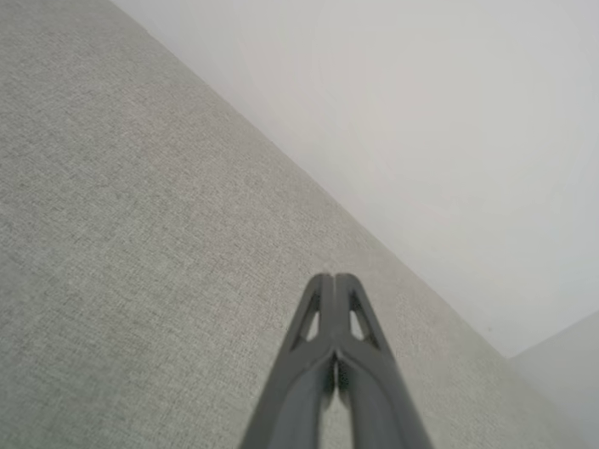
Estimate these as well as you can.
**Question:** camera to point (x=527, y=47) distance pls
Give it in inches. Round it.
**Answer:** 20 in.

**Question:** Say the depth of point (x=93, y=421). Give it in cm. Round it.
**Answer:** 18 cm.

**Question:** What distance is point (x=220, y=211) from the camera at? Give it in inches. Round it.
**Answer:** 12 in.

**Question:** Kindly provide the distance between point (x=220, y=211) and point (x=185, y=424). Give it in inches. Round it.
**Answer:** 6 in.

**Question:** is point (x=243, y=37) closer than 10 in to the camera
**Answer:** No.

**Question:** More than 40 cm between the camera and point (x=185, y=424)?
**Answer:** No.

